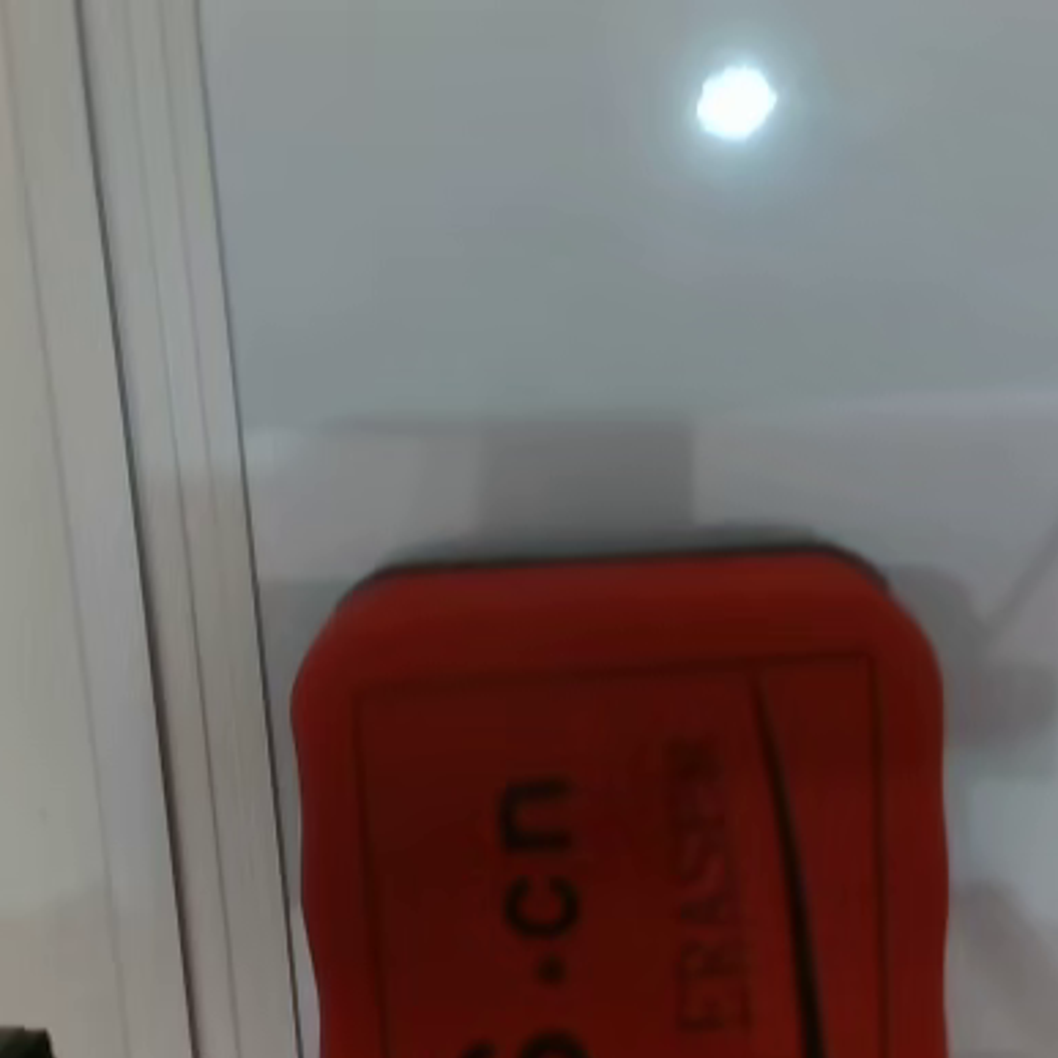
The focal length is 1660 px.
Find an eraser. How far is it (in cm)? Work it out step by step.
Location: (619, 900)
Opposite edges: (310, 936), (947, 926)
Apparent size = √((947 − 310)² + (936 − 926)²) = 637 px
Real size ≈ 5.6 cm
Depth = focal length × real size / apparent size = 1660 × 5.6 / 637 = 14.6 cm
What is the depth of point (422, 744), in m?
0.144
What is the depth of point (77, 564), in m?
0.159
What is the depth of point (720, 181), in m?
0.154
